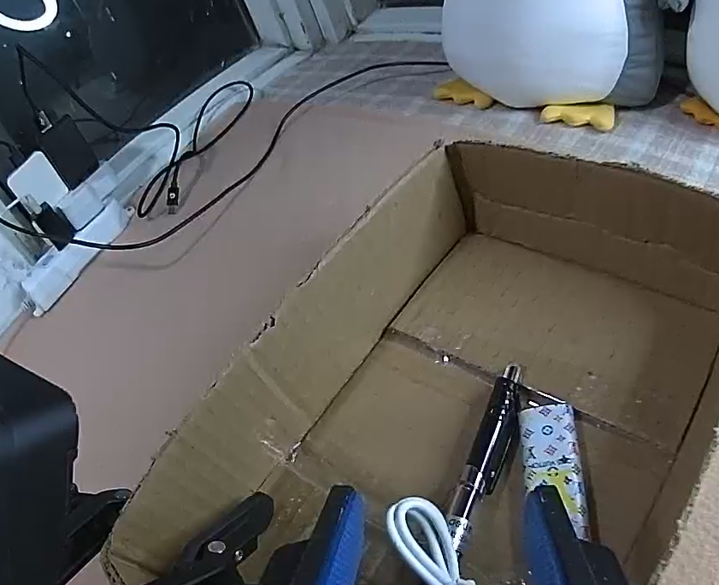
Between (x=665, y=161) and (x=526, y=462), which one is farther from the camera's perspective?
(x=665, y=161)

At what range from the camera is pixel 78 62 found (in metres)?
0.469

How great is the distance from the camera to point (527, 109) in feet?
1.259

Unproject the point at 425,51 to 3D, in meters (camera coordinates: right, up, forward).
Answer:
(0.061, 0.256, 0.516)

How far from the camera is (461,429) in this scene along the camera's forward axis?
22.1 centimetres

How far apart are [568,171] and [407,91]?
10.57 inches

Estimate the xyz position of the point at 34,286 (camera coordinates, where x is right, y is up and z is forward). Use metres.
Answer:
(-0.304, 0.015, 0.425)

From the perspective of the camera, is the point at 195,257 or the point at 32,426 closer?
the point at 32,426

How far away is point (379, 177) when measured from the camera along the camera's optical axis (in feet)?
1.233

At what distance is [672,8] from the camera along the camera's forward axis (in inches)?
10.83

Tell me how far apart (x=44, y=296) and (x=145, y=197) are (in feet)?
0.459

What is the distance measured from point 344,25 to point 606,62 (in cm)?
38.8

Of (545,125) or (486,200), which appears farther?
(545,125)

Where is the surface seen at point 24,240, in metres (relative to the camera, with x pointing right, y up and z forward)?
(-0.332, 0.061, 0.444)

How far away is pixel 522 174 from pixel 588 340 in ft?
0.293

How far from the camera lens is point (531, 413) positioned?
204mm

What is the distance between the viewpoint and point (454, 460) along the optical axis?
0.213 m

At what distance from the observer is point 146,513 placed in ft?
0.624

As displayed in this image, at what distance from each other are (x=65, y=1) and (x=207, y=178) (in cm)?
27.0

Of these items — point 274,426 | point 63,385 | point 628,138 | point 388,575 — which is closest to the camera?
point 388,575

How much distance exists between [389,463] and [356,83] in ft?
1.326

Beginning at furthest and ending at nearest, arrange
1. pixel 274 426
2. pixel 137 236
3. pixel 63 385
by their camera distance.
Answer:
pixel 137 236 > pixel 63 385 > pixel 274 426

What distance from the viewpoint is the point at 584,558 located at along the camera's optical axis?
0.255 feet
